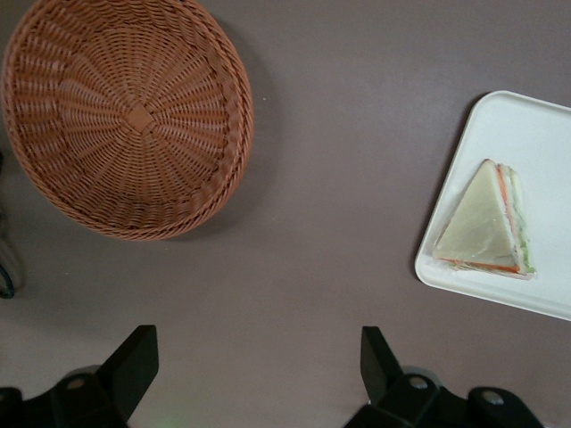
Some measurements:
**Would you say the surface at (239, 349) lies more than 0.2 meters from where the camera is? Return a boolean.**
True

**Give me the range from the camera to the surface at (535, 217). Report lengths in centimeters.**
45.8 centimeters.

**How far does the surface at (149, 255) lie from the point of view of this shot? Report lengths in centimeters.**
49.5 centimeters.

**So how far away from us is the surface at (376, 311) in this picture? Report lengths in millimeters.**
506 millimeters.

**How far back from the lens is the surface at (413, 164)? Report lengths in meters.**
0.448 meters.

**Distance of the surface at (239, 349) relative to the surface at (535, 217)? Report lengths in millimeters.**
459 millimeters.

